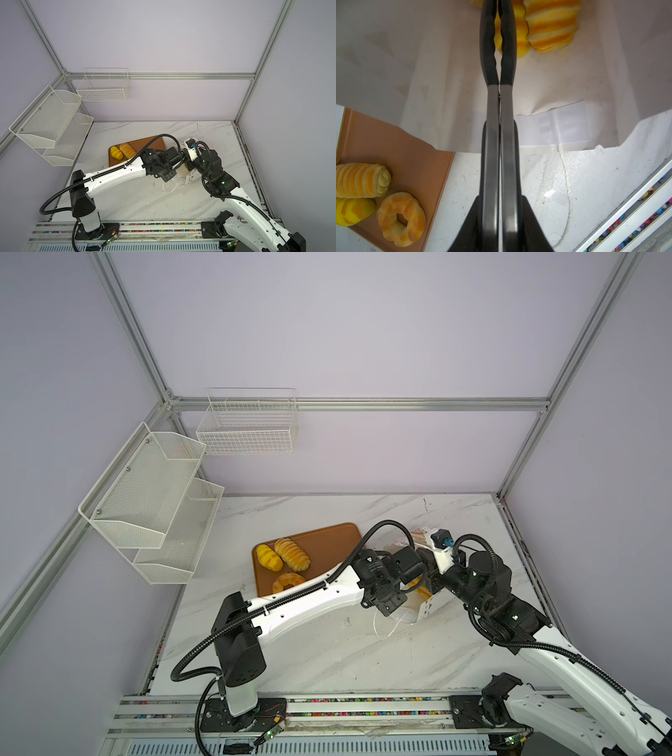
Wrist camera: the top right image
camera range to the striped loaf at pixel (552, 26)	7 in
depth diff the spot at pixel (557, 196) - the spot at pixel (528, 46)	2 in
camera depth of the spot at pixel (590, 157)	9 in
measured depth of the spot at pixel (621, 240)	10 in
lens-to-spot at pixel (586, 232) distance	10 in
farther target (the spot at pixel (355, 146), the spot at pixel (665, 221))	the spot at pixel (355, 146)
spatial distance the spot at pixel (586, 232) to the striped loaf at pixel (552, 26)	12 in
